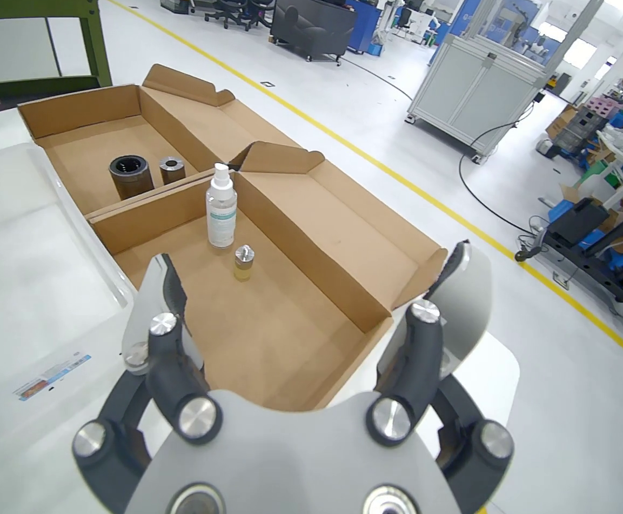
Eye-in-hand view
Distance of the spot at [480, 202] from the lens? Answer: Approximately 2.03 metres.
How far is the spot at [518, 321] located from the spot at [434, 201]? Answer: Approximately 0.91 metres.
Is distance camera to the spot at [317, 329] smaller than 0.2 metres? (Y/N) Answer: N.
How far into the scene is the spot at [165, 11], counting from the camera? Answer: Approximately 3.01 metres.
